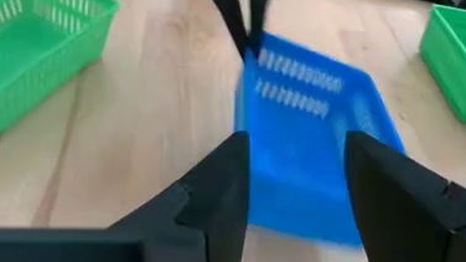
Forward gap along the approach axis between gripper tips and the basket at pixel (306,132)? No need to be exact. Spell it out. nineteen centimetres
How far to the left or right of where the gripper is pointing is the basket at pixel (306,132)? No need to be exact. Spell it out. right: three centimetres
